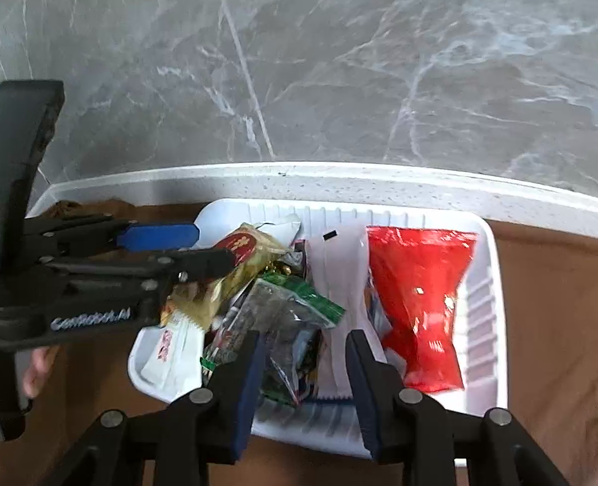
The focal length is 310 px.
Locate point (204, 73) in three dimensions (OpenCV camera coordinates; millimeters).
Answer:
(-77, -139, 214)

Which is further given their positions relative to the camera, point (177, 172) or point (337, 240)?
point (177, 172)

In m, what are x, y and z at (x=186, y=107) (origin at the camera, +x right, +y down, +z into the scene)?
(-0.101, -0.124, 0.245)

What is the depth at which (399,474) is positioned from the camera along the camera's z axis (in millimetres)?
146

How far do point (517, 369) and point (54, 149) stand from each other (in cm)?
59.7

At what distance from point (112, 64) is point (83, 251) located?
0.701 feet

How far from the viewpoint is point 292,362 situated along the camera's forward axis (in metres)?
0.171

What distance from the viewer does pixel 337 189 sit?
0.856 feet

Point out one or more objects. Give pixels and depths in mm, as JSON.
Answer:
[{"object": "green-edged bag", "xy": [283, 314], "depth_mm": 177}]

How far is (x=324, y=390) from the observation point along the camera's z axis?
164mm

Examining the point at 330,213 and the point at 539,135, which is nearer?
the point at 539,135

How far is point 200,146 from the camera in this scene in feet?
0.919

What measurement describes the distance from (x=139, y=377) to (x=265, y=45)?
26.0 centimetres

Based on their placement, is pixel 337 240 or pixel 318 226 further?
pixel 318 226

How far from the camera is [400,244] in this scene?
0.181 meters

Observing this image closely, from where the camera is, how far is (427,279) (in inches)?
6.67

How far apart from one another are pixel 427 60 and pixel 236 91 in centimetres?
14.8

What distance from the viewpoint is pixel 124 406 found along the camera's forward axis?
20.8cm
